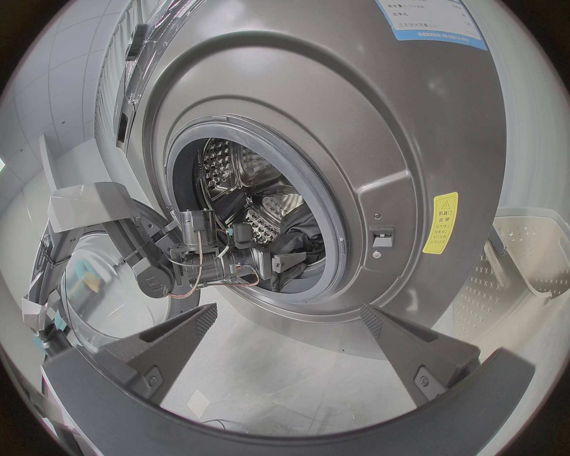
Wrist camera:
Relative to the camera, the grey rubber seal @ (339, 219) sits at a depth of 128 mm.
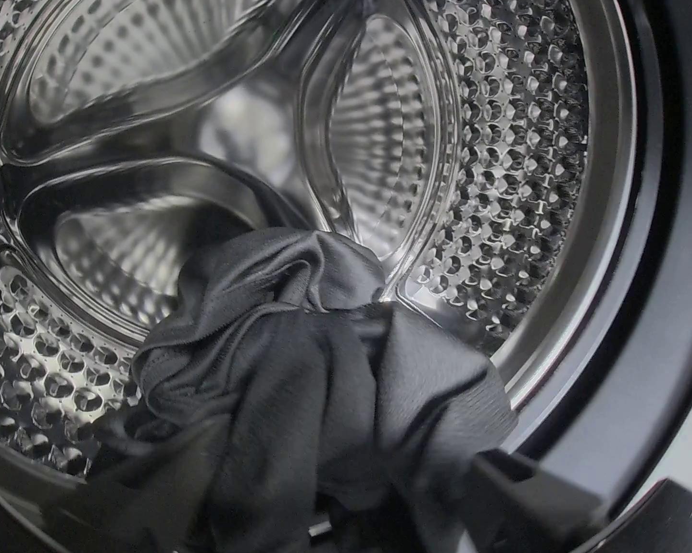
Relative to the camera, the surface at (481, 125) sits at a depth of 240 mm.
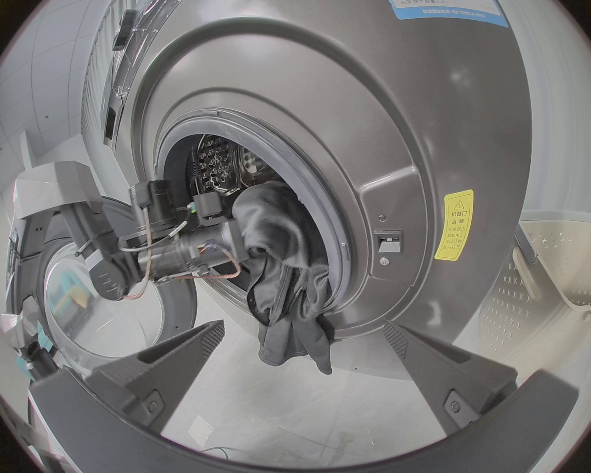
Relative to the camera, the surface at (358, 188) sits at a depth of 112 mm.
